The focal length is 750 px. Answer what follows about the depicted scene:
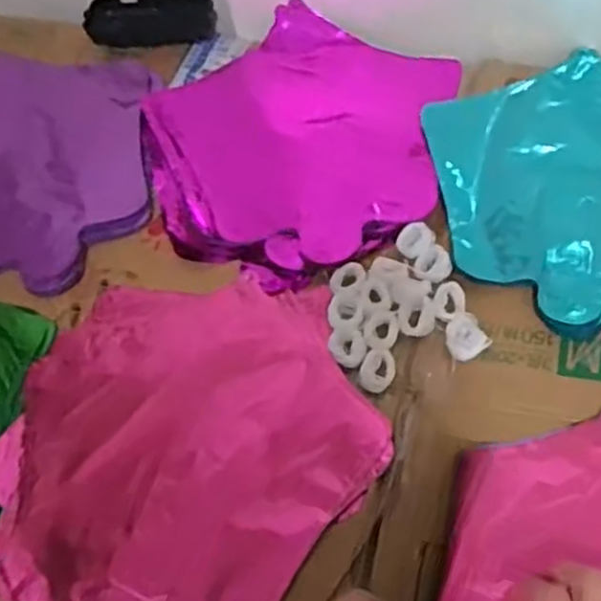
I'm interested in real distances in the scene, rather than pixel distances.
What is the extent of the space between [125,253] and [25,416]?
14.2cm

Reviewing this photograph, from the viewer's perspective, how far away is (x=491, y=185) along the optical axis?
0.554 meters

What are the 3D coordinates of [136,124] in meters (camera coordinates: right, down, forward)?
(-0.131, -0.141, 0.650)

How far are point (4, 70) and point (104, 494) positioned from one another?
17.40 inches

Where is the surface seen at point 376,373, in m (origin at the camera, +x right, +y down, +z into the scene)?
(0.051, 0.049, 0.489)

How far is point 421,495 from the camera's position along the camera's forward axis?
1.474 feet

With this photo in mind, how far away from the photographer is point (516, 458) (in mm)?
440

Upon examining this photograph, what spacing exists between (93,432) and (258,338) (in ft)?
0.402

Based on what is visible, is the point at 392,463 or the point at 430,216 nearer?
the point at 392,463

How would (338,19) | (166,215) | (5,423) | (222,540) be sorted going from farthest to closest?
(338,19) > (166,215) > (5,423) > (222,540)

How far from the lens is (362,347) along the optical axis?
500 mm

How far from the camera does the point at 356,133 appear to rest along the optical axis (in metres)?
0.619

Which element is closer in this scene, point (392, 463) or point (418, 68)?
point (392, 463)

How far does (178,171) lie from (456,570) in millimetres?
379

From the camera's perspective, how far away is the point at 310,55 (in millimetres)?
690

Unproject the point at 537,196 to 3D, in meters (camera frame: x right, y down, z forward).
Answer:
(0.175, -0.076, 0.545)

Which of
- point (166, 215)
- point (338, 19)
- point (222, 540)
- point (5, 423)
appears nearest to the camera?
point (222, 540)

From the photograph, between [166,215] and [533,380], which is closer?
[533,380]

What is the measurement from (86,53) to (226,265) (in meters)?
0.286

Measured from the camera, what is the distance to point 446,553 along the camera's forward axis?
1.396 feet

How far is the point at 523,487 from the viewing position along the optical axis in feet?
1.417

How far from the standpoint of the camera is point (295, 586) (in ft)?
1.412

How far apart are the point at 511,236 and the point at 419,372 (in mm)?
125
